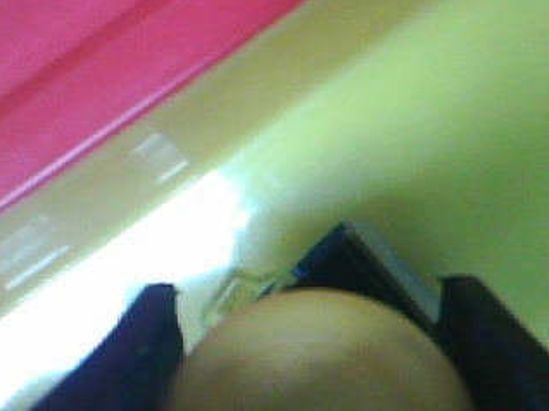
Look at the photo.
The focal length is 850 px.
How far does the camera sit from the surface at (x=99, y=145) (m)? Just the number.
0.150

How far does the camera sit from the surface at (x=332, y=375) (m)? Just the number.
0.097

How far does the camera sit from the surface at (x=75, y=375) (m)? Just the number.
0.093

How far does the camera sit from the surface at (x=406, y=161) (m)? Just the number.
0.175

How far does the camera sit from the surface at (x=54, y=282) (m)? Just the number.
0.182

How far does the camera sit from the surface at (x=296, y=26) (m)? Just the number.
0.156

